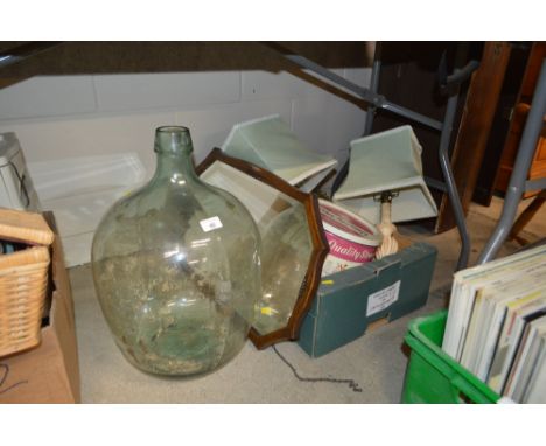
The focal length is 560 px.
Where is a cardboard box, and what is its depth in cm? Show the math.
Pixel: (366, 298)
Edges: (298, 341), (436, 252)
Size in pixels = sqrt((436 - 298)^2 + (341 - 252)^2) = 164 px
True size: about 39.5 cm
Distance = focal length * true size / size in pixels = 560 * 39.5 / 164 = 134.9 cm
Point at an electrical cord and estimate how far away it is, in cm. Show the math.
Pixel: (335, 381)
Edges: (273, 350), (361, 391)
Size in pixels = sqrt((361 - 273)^2 + (391 - 350)^2) = 97 px
True size: about 21.8 cm
Distance = focal length * true size / size in pixels = 560 * 21.8 / 97 = 125.9 cm
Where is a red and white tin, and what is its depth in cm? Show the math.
Pixel: (347, 238)
Edges: (333, 203), (357, 265)
Size in pixels = sqrt((357 - 333)^2 + (265 - 203)^2) = 66 px
True size: about 16.2 cm
Distance = focal length * true size / size in pixels = 560 * 16.2 / 66 = 137.5 cm
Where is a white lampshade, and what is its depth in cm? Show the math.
Pixel: (278, 152)
Edges: (231, 130), (327, 174)
Size in pixels = sqrt((327 - 231)^2 + (174 - 130)^2) = 106 px
True size: about 30.1 cm
Distance = focal length * true size / size in pixels = 560 * 30.1 / 106 = 159.0 cm
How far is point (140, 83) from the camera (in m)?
1.604
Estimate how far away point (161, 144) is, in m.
1.202
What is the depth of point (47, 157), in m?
1.526
